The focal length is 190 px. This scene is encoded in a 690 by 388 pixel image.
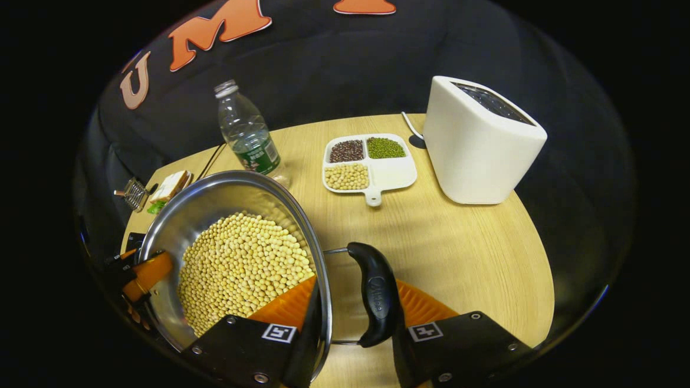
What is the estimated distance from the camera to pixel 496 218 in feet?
0.74

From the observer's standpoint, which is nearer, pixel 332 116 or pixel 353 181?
pixel 353 181

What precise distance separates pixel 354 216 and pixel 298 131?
34.5 centimetres

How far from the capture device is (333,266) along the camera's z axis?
220 millimetres

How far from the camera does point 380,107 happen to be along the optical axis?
53.2 centimetres

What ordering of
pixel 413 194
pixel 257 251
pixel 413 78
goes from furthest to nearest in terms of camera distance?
pixel 413 78 → pixel 413 194 → pixel 257 251

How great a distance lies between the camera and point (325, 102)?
0.52 m

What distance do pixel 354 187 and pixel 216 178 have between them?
18.7 centimetres

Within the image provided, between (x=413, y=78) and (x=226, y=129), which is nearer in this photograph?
(x=226, y=129)

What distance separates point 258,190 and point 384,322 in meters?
0.17

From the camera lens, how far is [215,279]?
175mm

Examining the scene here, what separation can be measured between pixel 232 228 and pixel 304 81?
0.48 meters

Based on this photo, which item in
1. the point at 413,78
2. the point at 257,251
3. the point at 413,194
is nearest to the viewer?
the point at 257,251

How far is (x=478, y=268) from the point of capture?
18.4cm

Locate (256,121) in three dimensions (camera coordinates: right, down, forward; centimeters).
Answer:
(-11.5, -11.1, 22.0)

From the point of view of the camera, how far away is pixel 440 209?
25.5cm

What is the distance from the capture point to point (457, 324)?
0.181 ft

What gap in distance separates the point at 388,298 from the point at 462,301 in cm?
14.8

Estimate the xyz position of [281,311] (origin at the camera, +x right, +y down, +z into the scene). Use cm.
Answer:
(-3.5, 7.0, 8.1)

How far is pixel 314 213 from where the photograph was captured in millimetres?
283

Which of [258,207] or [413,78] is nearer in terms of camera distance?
[258,207]

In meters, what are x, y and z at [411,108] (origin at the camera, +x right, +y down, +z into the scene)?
(0.204, -0.305, 0.524)

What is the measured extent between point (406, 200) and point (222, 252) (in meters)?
0.27
